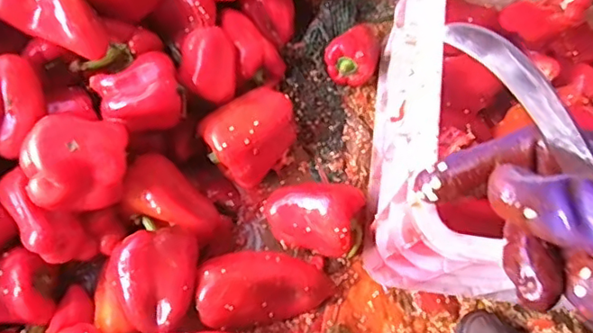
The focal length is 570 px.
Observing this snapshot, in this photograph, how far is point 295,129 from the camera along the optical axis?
72.9cm

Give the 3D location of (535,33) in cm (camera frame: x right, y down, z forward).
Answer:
(25.8, -14.3, 62.0)

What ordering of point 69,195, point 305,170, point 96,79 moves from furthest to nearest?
point 305,170 → point 96,79 → point 69,195

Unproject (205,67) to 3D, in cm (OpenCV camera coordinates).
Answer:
(-10.5, -11.4, 65.8)

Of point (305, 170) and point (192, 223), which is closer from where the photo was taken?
point (192, 223)

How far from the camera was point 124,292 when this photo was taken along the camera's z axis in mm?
596

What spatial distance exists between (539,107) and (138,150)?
1.802ft

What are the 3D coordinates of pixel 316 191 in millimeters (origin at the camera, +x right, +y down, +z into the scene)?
(23, 28, 641)

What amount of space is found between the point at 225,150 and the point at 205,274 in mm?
136

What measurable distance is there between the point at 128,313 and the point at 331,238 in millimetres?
228

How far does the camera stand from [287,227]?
0.661m

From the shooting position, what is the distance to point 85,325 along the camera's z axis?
1.935ft

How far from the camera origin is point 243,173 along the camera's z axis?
0.645 m

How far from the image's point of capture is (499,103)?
2.215ft

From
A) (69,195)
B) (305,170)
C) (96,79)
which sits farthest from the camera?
(305,170)

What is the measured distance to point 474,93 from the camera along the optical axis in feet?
2.030

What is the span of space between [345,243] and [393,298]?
10.5 centimetres

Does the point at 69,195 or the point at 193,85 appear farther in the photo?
the point at 193,85

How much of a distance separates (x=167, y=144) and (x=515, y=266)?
1.694ft

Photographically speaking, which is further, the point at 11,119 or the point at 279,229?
the point at 279,229

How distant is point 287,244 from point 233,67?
21.8 centimetres

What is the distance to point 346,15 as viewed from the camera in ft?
2.526

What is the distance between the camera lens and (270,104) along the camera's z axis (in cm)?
67.4
